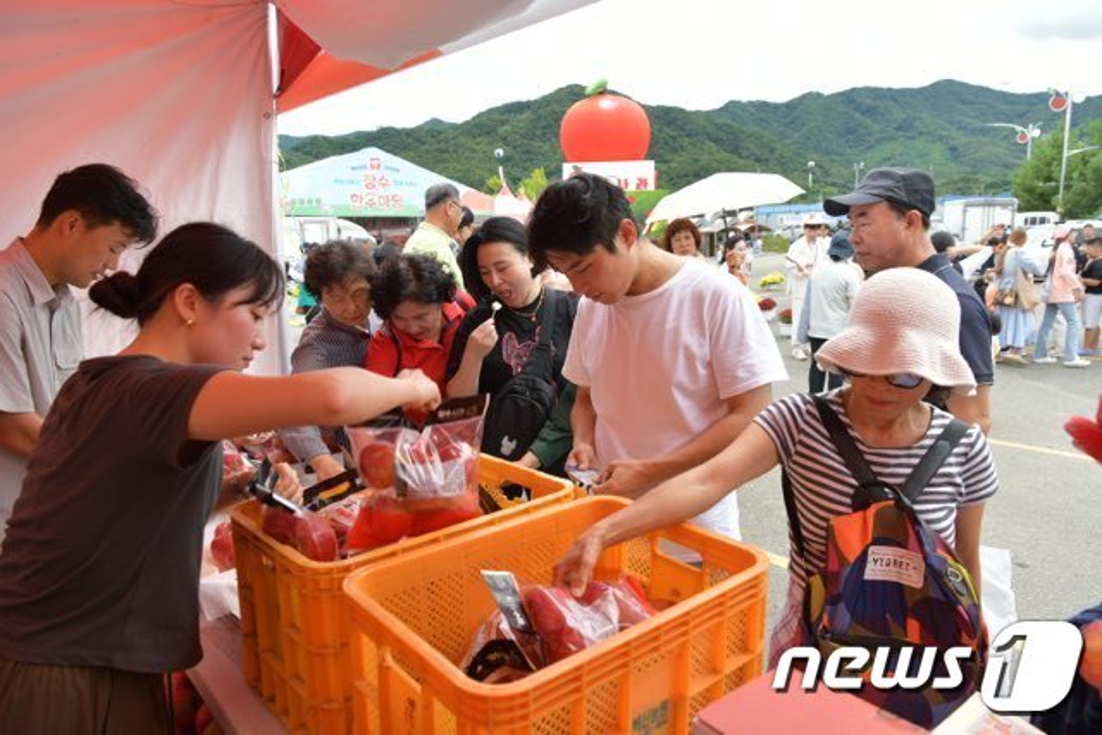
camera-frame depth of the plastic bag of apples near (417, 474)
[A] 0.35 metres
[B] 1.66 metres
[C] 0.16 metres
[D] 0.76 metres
B
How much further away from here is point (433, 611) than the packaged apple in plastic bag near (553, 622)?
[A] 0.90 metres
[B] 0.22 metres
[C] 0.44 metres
B
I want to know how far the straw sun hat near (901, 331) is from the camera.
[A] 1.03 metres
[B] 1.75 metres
B
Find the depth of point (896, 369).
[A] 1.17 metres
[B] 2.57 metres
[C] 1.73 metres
C
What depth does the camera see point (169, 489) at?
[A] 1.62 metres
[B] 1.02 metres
A
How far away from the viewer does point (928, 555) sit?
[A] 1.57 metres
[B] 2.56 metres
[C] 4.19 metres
A
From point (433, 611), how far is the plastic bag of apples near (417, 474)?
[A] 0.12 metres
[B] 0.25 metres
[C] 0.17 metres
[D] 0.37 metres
B
